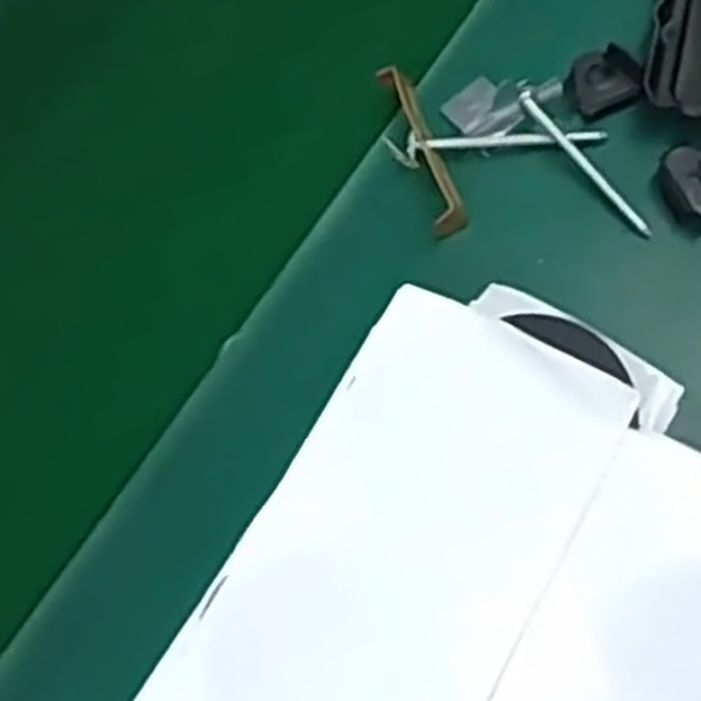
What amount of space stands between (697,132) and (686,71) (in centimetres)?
3.3

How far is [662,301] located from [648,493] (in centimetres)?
11.5

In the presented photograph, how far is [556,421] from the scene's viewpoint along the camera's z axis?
43.2 cm

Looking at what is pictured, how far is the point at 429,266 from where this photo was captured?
0.53 meters

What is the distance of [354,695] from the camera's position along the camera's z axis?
1.355 ft

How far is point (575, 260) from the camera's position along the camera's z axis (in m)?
0.52

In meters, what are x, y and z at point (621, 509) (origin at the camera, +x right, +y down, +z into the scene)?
(0.110, 0.064, 0.423)

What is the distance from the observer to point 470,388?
0.44 metres

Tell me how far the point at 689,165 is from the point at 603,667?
0.24 metres

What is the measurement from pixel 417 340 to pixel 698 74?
8.53 inches

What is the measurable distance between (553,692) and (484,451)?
3.76 inches

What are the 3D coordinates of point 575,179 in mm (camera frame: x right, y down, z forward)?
(115, -87, 528)

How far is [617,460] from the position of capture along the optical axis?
428 mm

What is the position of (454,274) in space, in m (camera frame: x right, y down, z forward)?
(0.053, -0.039, 0.530)

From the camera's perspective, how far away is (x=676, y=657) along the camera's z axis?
1.326 feet

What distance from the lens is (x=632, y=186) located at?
20.63 inches

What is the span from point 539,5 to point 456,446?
26.7cm

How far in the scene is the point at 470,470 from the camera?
1.420ft
